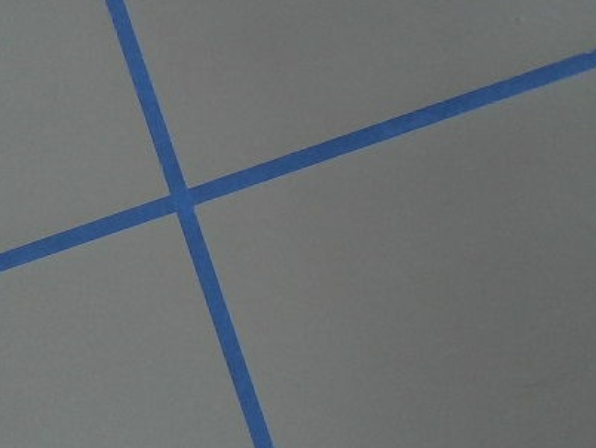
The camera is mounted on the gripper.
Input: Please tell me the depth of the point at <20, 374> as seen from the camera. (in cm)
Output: 37.6 cm
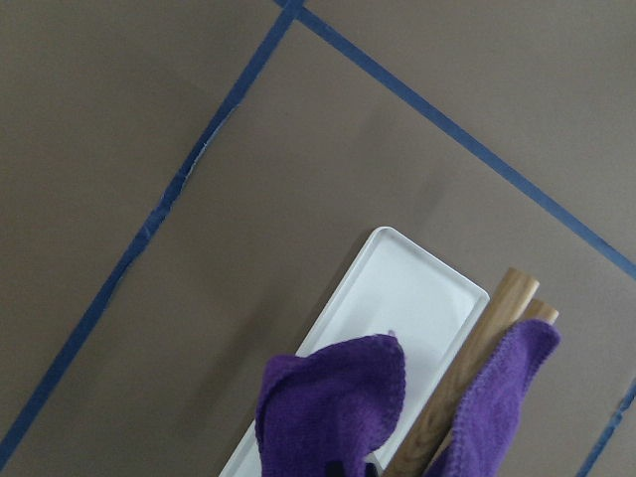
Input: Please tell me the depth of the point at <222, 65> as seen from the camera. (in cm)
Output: 31.0 cm
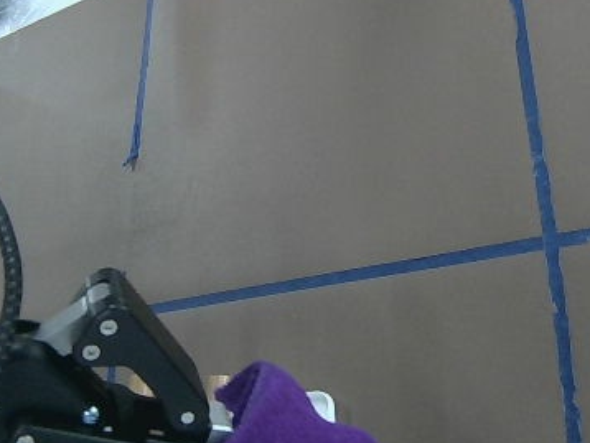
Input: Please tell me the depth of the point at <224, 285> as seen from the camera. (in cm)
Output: 66.3 cm
